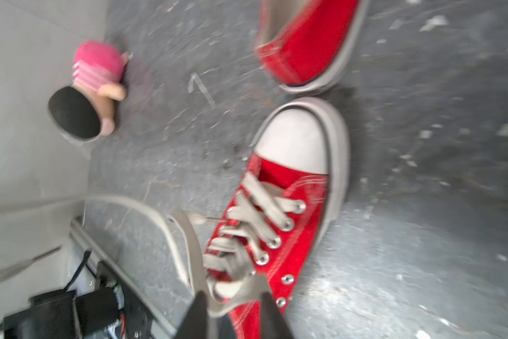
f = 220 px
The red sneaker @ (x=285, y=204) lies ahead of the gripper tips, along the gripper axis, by 8 centimeters.
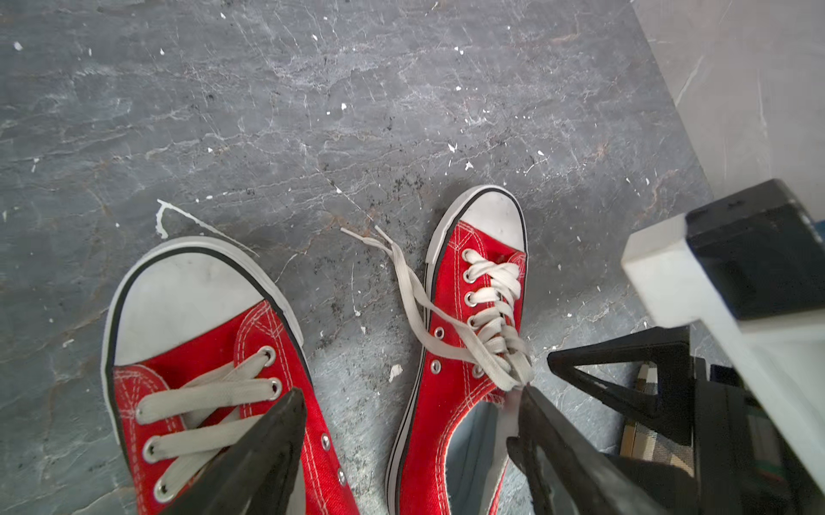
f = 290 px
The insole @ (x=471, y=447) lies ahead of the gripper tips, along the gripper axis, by 4 centimeters.
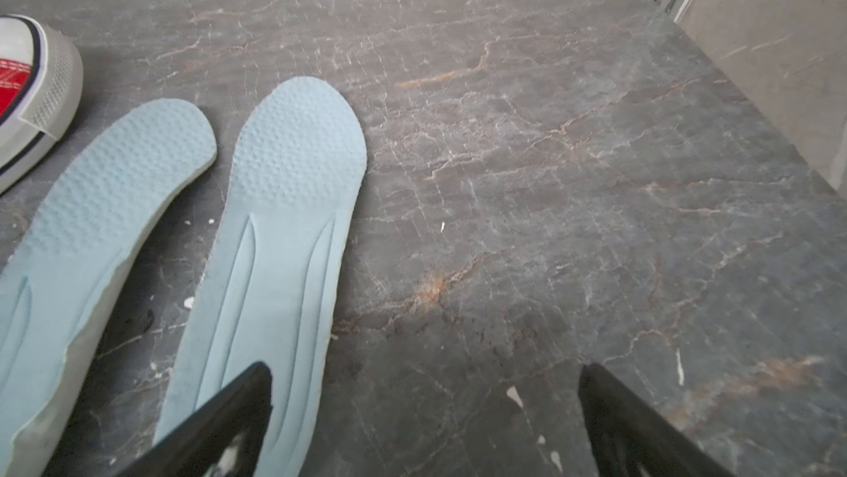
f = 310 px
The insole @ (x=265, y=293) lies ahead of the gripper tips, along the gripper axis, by 6 centimeters.
